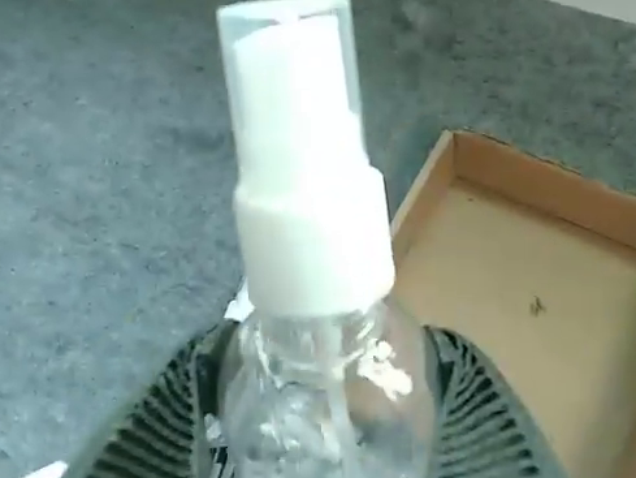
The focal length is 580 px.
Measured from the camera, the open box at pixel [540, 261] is 32 centimetres away.
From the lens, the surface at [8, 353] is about 34 centimetres away.
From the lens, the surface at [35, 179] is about 39 centimetres away.
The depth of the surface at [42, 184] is 38 centimetres.
